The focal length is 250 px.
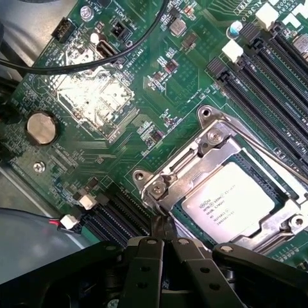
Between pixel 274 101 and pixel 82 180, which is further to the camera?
pixel 82 180

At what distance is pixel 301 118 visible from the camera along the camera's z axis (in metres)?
0.14

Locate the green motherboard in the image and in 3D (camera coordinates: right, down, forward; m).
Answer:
(130, 134), at (-0.015, -0.012, 0.156)

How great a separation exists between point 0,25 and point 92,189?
4.64 inches

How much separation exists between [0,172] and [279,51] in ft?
0.60

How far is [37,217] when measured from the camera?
0.520ft

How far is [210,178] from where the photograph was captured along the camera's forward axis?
148mm

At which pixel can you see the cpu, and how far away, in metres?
[229,203], 0.149 metres

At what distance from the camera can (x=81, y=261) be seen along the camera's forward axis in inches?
3.61

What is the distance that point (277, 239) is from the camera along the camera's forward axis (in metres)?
0.15

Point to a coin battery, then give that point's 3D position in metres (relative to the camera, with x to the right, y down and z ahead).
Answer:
[41, 127], at (-0.072, -0.017, 0.158)

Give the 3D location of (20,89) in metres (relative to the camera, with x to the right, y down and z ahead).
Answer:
(-0.086, -0.042, 0.159)

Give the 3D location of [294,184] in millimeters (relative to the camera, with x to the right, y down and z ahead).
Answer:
(81, 17, 148)

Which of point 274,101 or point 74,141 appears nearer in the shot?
point 274,101

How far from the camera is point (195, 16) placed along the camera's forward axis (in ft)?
0.44

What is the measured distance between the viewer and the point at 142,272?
0.277 ft

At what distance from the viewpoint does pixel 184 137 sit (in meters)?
0.15

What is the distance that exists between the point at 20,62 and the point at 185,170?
0.13 metres

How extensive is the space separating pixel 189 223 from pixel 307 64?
4.32 inches
